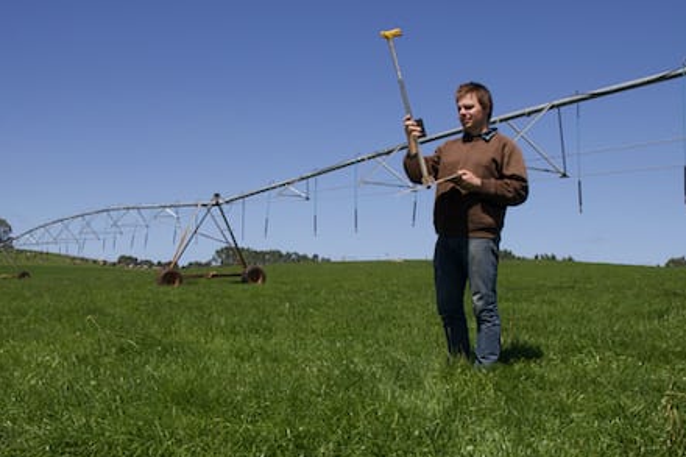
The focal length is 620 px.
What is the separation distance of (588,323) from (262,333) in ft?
13.4

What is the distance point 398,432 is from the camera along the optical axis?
3.05 metres

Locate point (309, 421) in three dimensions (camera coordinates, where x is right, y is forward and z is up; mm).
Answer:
(-180, 3277, -1037)

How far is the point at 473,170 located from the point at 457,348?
5.23 feet

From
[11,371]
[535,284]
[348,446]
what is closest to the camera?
[348,446]

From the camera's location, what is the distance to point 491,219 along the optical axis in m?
5.18

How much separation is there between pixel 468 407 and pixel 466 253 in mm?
1902

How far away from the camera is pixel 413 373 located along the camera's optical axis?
181 inches

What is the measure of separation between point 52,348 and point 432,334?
3.93m

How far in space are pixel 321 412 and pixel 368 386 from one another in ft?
2.18

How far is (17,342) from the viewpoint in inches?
247

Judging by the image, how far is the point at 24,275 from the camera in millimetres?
35250

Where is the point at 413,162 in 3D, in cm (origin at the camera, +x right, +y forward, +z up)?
(64, 558, 58)

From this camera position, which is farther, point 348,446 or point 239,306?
point 239,306

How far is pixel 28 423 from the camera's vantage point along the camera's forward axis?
3.28m

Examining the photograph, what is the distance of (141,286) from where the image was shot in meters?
19.1

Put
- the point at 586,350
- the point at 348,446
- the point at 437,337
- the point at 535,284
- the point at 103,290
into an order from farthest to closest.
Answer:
the point at 535,284 > the point at 103,290 > the point at 437,337 > the point at 586,350 > the point at 348,446

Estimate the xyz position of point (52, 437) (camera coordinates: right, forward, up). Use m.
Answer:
(-1.42, 2.98, -1.02)

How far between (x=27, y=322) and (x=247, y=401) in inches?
237

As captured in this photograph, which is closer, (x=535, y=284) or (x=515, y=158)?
(x=515, y=158)

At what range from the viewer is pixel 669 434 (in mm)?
2936

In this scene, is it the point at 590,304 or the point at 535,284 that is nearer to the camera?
the point at 590,304

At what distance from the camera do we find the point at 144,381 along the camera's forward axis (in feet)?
13.8
